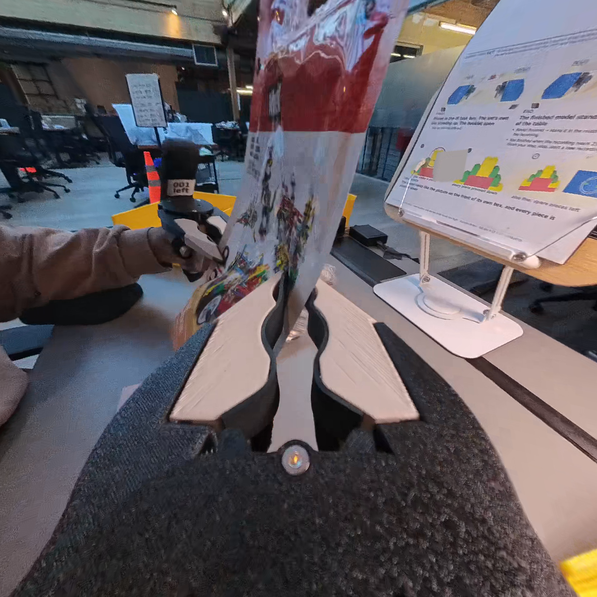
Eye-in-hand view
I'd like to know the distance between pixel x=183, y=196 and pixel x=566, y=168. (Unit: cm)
About 48.9 centimetres apart.
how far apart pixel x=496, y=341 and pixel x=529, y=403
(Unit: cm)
Best guess: 10.9 centimetres.
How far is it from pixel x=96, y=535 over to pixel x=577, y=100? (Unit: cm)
~49.2 centimetres
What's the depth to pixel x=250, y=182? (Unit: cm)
Its depth is about 19.0 centimetres.
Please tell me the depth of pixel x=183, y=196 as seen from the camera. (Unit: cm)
The camera is 38.8 centimetres from pixel x=183, y=196.
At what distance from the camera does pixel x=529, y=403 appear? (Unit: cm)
About 31.8 centimetres from the camera.
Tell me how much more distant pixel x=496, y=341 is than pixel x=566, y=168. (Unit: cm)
Roughly 12.4 centimetres farther from the camera.
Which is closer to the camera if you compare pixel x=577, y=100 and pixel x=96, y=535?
The nearer one is pixel x=96, y=535.
